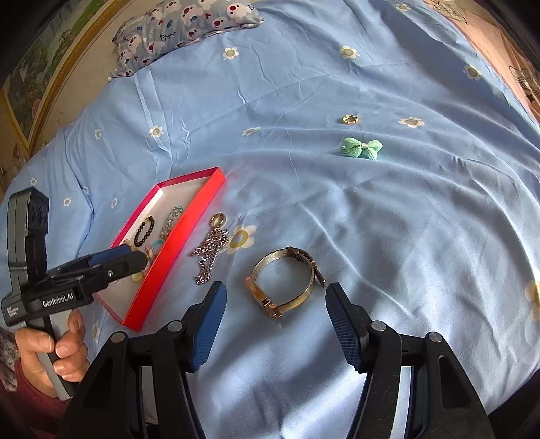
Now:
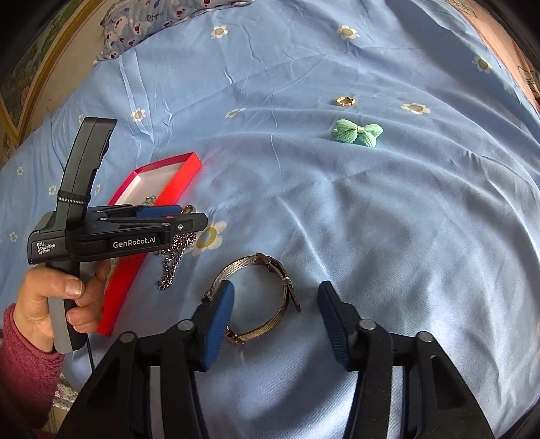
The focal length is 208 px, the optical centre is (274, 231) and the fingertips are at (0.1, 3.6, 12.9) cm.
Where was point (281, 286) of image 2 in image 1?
[308, 269]
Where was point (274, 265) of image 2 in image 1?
[302, 254]
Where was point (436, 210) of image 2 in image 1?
[427, 206]
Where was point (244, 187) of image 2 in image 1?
[268, 197]
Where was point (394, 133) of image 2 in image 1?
[392, 146]
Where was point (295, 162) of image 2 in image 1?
[311, 175]
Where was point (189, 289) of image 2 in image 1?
[228, 281]
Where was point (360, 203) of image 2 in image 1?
[367, 205]
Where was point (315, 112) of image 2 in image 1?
[325, 131]
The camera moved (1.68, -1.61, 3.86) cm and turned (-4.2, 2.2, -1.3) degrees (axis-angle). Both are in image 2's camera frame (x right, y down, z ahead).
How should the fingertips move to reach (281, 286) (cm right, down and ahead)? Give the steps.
Match in image 1: (308, 269)
Lens distortion: small
With the camera's turn undone = (308, 269) rotated by (4.2, -2.2, 1.3) degrees = (299, 254)
Disparity in y = 254 - 286 = -32 px
Pixels from centre = 254 - 231 = 23 px
Depth = (focal length * move down - pixels from centre * move ahead) / disparity = (208 * (-1.61) - 23 * 3.86) / (-32) = (-334.88 - 88.78) / (-32) = -423.66 / (-32) = 13.2 cm
Right of the camera = (x - centre x) * depth / focal length = (281 - 274) * 13.2 / 208 = 0.4 cm
Down from the camera = (y - centre y) * depth / focal length = (286 - 231) * 13.2 / 208 = 3.5 cm
Offset = (right, down, depth) - fingertips = (0.4, 3.5, 13.2) - (0.1, 3.6, 12.9) = (0.3, -0.1, 0.3) cm
Is that point where the fingertips would close? yes
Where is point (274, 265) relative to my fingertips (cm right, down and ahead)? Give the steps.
Match in image 1: (302, 254)
Lens distortion: small
With the camera's turn undone = (302, 254) rotated by (4.2, -2.2, 1.3) degrees = (293, 239)
Disparity in y = 239 - 265 = -26 px
Pixels from centre = 239 - 231 = 8 px
Depth = (focal length * move down - pixels from centre * move ahead) / disparity = (208 * (-1.61) - 8 * 3.86) / (-26) = (-334.88 - 30.88) / (-26) = -365.76 / (-26) = 14.1 cm
Right of the camera = (x - centre x) * depth / focal length = (274 - 274) * 14.1 / 208 = 0.0 cm
Down from the camera = (y - centre y) * depth / focal length = (265 - 231) * 14.1 / 208 = 2.3 cm
Offset = (right, down, depth) - fingertips = (0.0, 2.3, 14.1) - (0.1, 3.6, 12.9) = (-0.1, -1.3, 1.2) cm
Is that point where the fingertips would close? maybe
